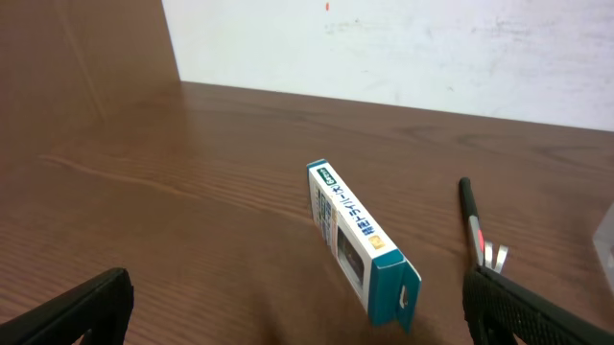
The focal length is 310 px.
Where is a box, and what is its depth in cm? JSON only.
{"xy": [380, 272], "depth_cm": 20.6}
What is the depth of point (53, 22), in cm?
45.5
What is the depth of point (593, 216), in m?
0.35
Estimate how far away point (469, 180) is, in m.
0.41
